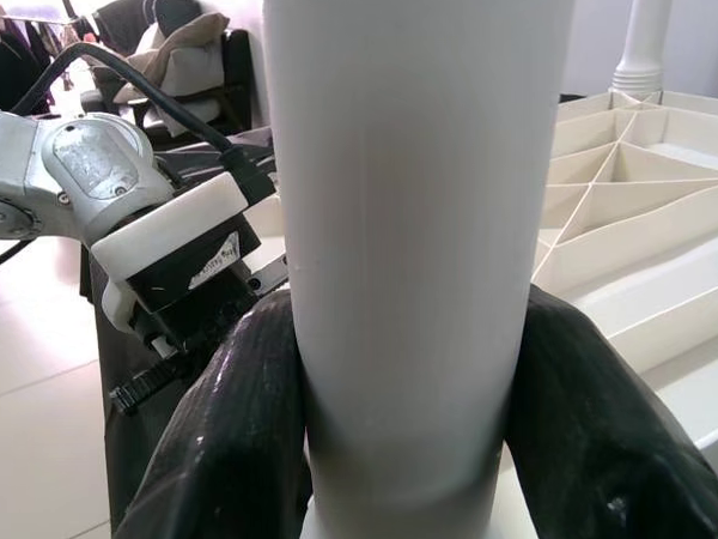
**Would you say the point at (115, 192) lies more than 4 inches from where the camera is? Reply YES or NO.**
YES

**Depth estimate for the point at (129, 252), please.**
approx. 6.3 inches

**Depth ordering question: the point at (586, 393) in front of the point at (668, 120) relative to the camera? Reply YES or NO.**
YES

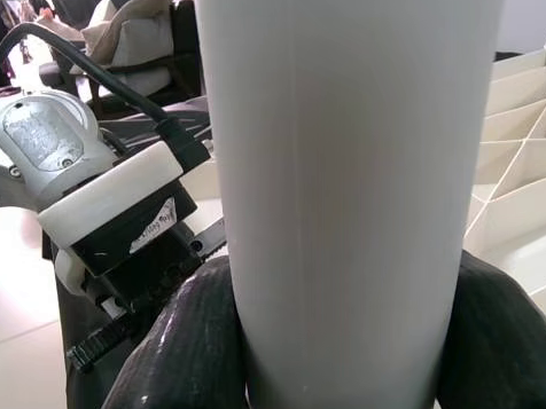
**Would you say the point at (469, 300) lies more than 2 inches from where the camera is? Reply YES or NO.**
YES

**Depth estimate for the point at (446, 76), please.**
approx. 2.1 inches

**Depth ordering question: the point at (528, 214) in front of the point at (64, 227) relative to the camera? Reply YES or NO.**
NO

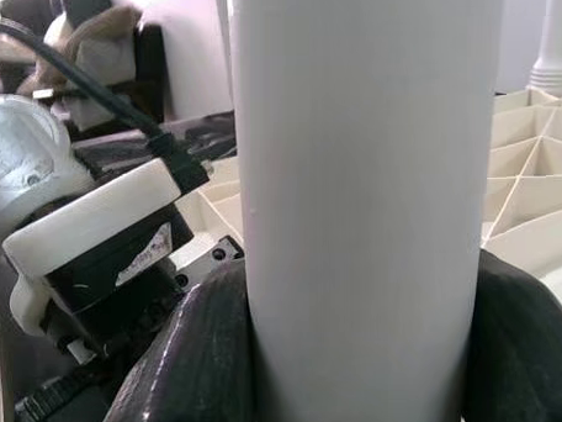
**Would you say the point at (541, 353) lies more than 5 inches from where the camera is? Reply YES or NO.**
NO

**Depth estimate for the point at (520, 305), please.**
approx. 2.5 inches

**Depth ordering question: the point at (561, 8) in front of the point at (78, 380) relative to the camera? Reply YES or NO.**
NO

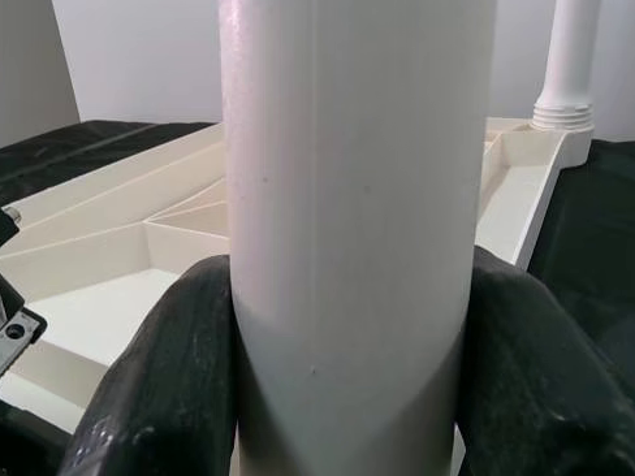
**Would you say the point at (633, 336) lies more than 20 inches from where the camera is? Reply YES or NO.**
NO

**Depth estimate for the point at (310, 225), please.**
approx. 2.5 inches

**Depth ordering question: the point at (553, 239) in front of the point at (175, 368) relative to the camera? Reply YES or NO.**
NO

